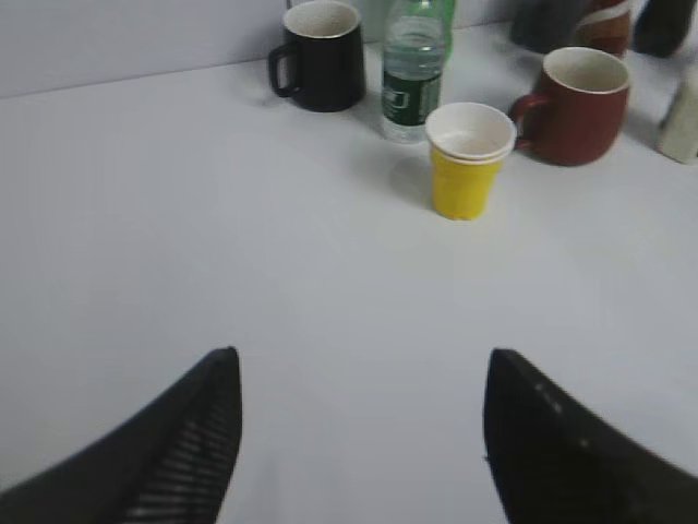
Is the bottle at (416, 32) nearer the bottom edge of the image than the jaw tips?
No.
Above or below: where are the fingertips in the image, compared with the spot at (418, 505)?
Above.
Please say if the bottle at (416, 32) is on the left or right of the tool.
Right.
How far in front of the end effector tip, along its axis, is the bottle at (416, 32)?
Roughly 41 cm.
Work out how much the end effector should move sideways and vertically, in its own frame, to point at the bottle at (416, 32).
5 cm to the right, then 8 cm up.
